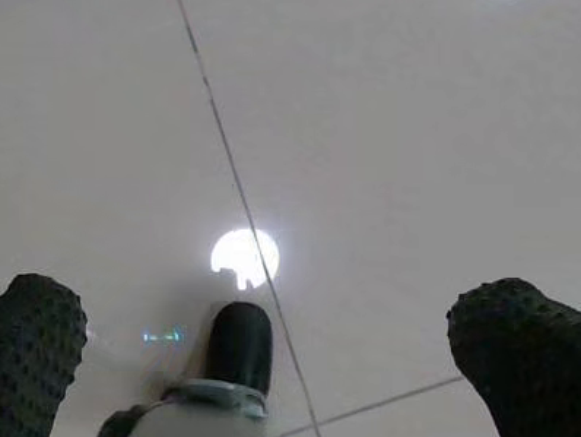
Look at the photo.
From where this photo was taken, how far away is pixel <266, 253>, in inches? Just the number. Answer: 24.5
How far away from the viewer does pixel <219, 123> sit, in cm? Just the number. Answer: 63.3
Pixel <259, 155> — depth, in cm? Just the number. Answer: 63.1
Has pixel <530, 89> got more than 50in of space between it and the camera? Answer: no
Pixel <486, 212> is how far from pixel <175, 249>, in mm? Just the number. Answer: 330
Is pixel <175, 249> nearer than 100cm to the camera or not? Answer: yes
